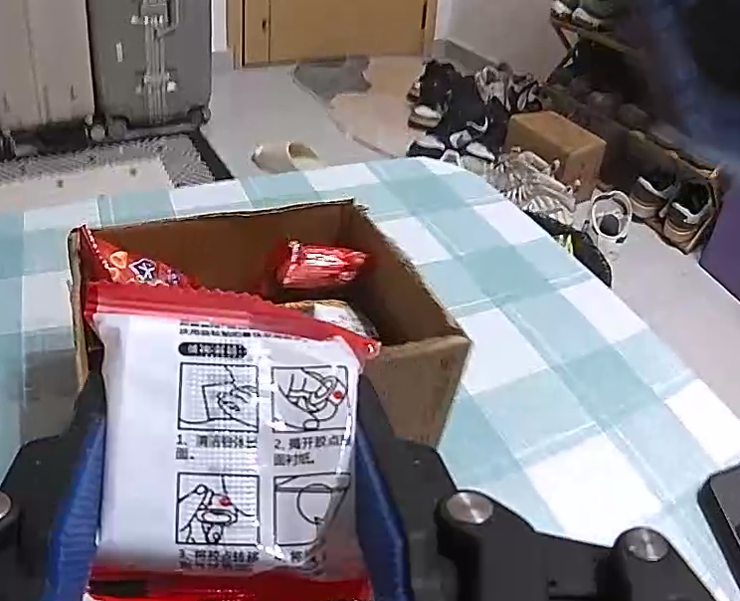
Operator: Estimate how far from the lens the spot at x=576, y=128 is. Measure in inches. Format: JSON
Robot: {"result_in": 65.5}
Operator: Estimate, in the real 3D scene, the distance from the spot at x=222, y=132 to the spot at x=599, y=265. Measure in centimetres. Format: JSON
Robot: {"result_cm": 124.0}
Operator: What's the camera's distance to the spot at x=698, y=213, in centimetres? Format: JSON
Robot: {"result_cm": 151.1}
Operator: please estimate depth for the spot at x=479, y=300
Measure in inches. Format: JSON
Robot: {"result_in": 21.5}
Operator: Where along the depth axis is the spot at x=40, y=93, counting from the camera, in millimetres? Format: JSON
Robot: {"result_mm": 1477}
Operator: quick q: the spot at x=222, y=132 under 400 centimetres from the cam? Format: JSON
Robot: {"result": true}
